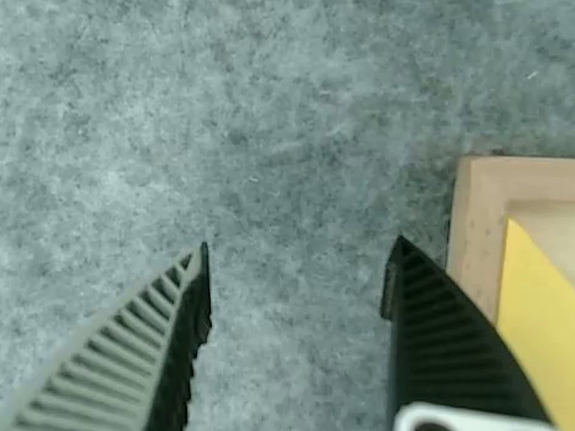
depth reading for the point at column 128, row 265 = 0.137 m
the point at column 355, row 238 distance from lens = 0.140 m
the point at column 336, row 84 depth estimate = 0.132 m
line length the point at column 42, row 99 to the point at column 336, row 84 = 0.068 m
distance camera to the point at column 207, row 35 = 0.127 m
